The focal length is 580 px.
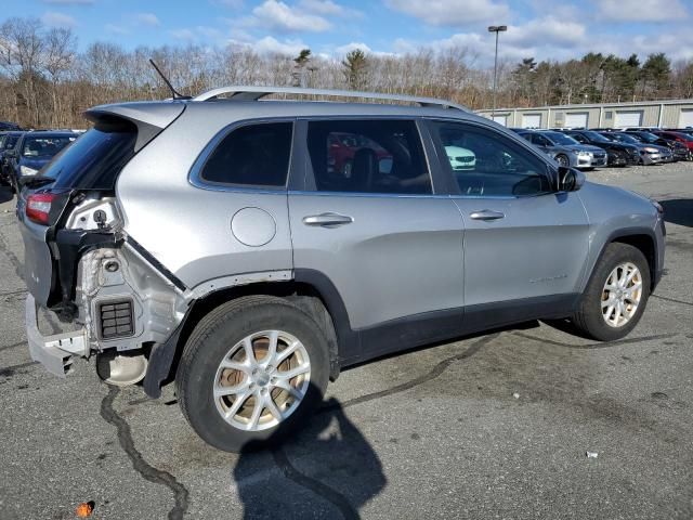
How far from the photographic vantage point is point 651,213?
479 centimetres

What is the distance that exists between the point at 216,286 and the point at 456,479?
5.20 ft

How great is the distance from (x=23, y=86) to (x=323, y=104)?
55.4 meters

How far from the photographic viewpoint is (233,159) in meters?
3.13

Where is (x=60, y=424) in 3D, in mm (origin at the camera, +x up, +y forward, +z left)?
(-1004, 3533, 1752)

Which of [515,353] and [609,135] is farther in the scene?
[609,135]

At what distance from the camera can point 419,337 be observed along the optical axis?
3779 mm

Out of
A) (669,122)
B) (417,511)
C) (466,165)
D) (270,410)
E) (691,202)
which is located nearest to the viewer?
(417,511)

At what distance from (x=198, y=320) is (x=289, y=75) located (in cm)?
5183

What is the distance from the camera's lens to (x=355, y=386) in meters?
4.06

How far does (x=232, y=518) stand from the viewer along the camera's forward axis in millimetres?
2684

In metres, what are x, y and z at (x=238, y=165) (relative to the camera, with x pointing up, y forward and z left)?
(0.52, 3.14, 0.59)

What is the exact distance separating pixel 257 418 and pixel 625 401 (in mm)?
2405

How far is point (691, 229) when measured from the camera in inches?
414

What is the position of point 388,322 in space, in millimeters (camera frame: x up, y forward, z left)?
(-387, 3594, -259)

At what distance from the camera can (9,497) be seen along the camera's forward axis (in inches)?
111

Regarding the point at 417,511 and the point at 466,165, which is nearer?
the point at 417,511

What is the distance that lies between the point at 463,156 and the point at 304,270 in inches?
67.9

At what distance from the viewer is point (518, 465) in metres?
3.08

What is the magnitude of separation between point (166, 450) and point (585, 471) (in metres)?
2.28

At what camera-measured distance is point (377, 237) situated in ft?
11.1

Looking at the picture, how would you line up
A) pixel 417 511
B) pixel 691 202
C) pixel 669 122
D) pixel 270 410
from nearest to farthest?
pixel 417 511 → pixel 270 410 → pixel 691 202 → pixel 669 122

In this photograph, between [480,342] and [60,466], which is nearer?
[60,466]
